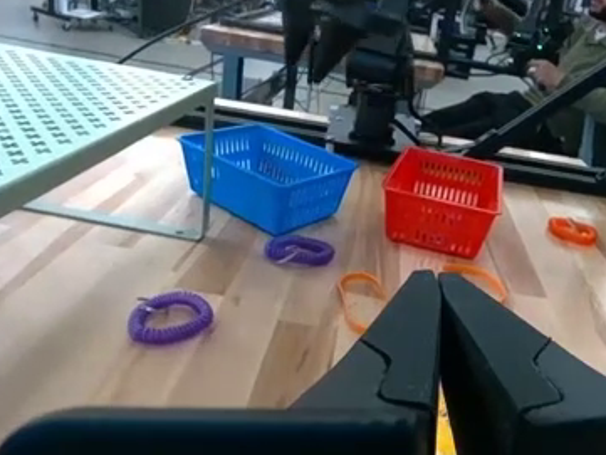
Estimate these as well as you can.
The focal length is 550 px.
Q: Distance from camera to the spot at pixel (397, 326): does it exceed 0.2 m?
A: No
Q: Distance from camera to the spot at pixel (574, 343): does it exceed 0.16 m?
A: Yes
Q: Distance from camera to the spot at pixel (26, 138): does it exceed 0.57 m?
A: No
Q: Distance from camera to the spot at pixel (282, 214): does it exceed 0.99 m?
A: No
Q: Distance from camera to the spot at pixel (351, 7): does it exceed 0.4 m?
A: Yes
